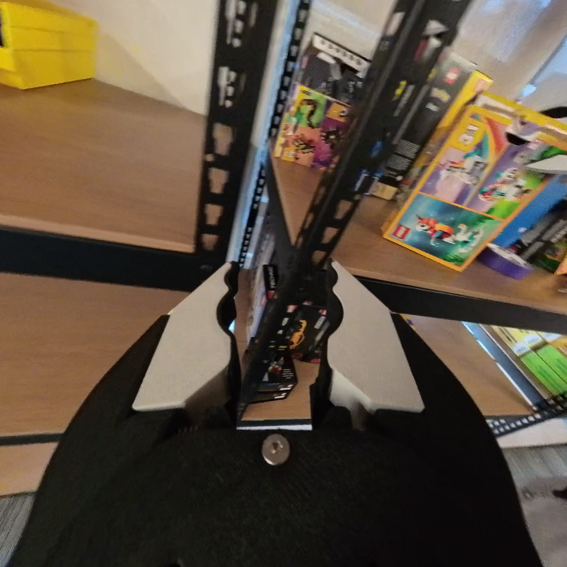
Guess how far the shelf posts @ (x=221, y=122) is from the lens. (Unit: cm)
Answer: About 16.6 cm.
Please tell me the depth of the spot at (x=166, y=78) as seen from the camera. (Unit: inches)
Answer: Maybe 23.7 in.
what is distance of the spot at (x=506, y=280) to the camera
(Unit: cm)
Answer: It's 43.8 cm away.
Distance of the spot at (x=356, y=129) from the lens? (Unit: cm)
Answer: 19.0 cm.
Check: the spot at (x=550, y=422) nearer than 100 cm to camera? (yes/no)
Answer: no
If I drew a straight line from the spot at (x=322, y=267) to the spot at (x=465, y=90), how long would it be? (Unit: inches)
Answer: Somewhere around 20.1 in.
